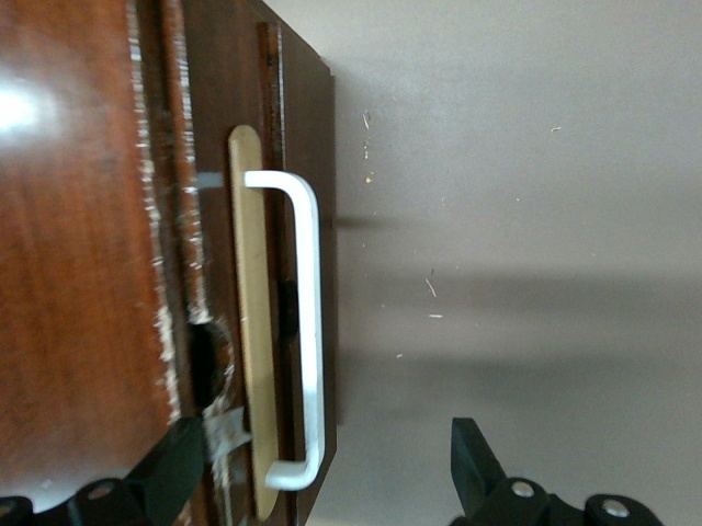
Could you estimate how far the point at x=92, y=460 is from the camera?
0.179 metres

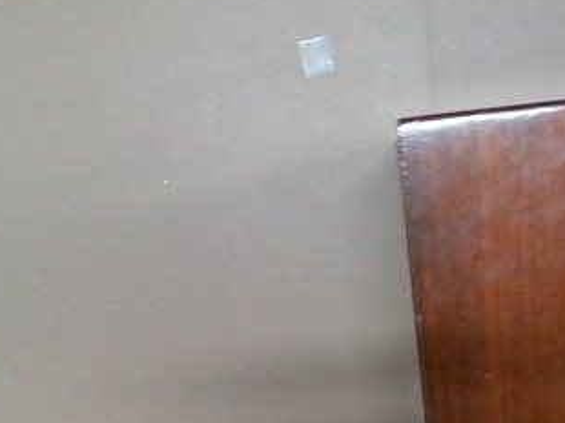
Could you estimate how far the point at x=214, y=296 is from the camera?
0.624 metres

